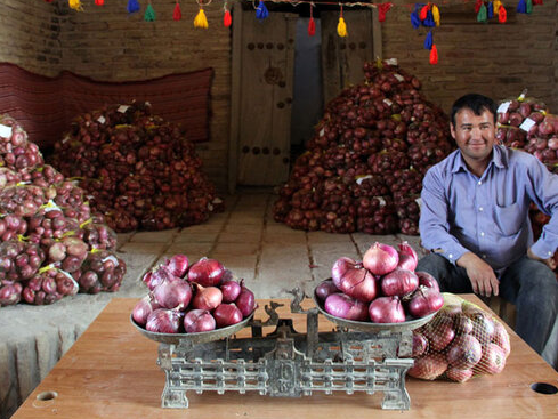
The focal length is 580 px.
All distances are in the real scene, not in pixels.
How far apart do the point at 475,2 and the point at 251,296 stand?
276 inches

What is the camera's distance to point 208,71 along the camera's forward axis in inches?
307

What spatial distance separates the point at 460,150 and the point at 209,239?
2.67 meters

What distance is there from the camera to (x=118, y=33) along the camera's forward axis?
25.4ft

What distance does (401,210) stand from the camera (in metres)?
5.19

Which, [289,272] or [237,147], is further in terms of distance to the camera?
[237,147]

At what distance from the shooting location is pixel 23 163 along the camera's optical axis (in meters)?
3.74

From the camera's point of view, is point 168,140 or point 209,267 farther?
point 168,140

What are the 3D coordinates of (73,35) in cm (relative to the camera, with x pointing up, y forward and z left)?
(235, 776, 278)

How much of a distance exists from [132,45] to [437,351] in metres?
6.97

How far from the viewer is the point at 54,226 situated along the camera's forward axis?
355 centimetres

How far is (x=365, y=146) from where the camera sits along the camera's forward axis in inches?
218

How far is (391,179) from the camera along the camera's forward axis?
5.33 meters

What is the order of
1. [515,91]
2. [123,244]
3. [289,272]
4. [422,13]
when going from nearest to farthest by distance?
[289,272]
[123,244]
[422,13]
[515,91]

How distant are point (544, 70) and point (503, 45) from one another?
621 millimetres

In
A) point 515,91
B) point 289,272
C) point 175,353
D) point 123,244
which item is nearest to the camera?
point 175,353

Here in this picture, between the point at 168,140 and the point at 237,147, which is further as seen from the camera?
the point at 237,147

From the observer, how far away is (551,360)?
3.25 meters

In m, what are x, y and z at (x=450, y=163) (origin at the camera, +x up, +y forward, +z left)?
(0.24, 3.11, -0.90)

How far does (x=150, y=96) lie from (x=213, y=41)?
1132mm

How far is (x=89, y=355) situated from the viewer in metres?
1.94

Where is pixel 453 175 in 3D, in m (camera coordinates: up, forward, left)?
(0.18, 3.11, -0.91)

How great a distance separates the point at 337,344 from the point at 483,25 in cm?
702
